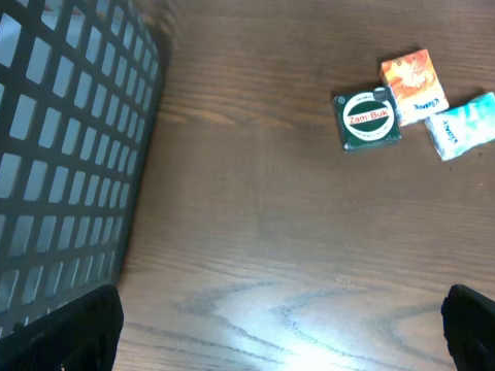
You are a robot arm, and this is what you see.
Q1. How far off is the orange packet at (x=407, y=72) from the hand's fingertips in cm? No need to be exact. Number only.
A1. 35

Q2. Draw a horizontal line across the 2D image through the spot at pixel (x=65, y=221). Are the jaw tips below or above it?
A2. below

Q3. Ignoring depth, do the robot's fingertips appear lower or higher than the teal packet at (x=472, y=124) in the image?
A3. lower

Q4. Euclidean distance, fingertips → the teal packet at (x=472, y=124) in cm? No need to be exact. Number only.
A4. 35

